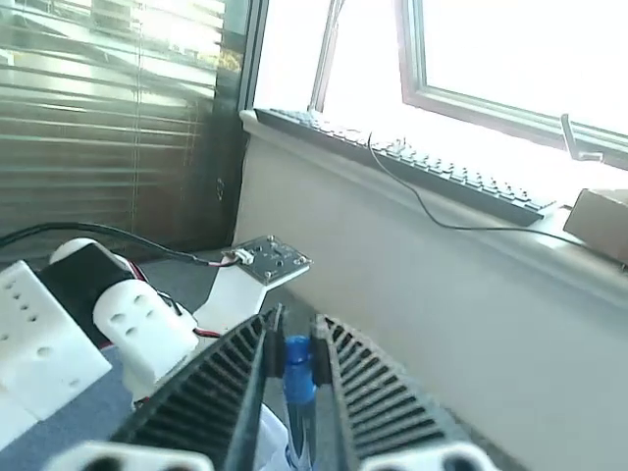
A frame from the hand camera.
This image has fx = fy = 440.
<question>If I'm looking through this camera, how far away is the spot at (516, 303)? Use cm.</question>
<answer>about 49.8 centimeters</answer>
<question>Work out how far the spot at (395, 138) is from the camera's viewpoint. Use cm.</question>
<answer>about 63.9 centimeters</answer>
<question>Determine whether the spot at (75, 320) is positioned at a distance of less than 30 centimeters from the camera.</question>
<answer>yes</answer>
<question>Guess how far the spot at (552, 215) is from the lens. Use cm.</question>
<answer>about 46.4 centimeters</answer>
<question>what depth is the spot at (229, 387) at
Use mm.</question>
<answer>about 94 millimeters</answer>
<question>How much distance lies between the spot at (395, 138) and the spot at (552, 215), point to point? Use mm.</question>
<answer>about 252 millimeters</answer>
